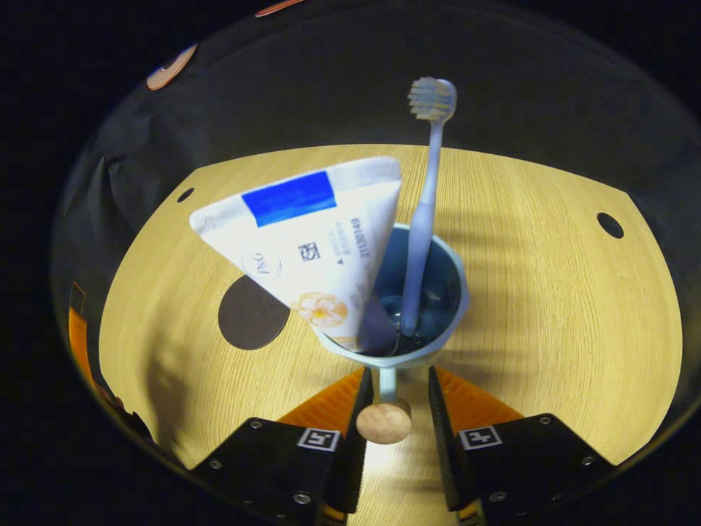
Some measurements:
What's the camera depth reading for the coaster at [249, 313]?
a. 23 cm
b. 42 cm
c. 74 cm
a
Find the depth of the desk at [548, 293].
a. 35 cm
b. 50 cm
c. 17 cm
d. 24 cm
c
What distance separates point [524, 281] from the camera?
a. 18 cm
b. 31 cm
a
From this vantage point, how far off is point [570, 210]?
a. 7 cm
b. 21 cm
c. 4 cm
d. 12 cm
b
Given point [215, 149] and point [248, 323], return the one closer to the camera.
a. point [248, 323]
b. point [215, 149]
a
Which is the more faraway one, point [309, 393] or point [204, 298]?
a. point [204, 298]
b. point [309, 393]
a
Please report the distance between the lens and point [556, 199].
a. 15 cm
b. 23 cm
b
